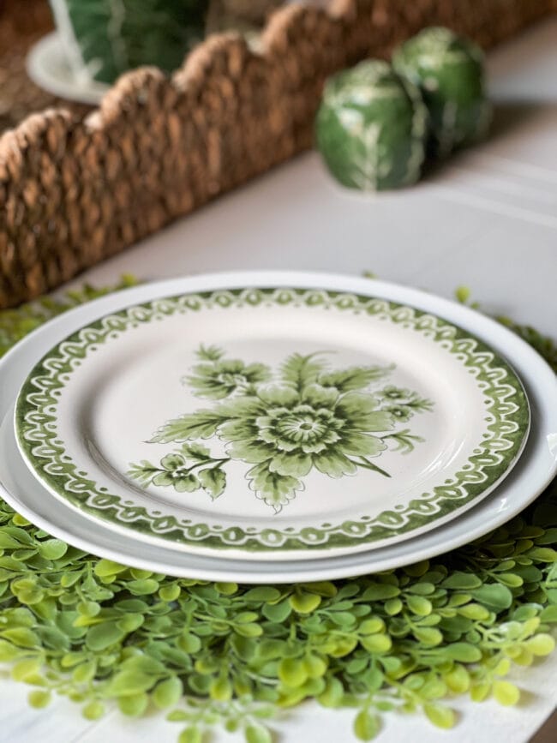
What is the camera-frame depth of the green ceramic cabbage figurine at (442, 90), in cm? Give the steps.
Opposite edges: (423, 29), (475, 141)
Physical size parallel to the image plane ≈ 10.4 cm
Size in the image = √((475 - 423)² + (141 - 29)²) = 123 px
Focal length ≈ 1020 px
Depth = focal length · physical size / size in the image = 1020 · 10.4 / 123 = 86.2 cm
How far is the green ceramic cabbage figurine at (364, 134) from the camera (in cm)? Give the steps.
Opposite edges: (373, 59), (373, 193)
Physical size parallel to the image plane ≈ 10.5 cm
Size in the image = 193 - 59 = 134 px
Depth = focal length · physical size / size in the image = 1020 · 10.5 / 134 = 79.9 cm
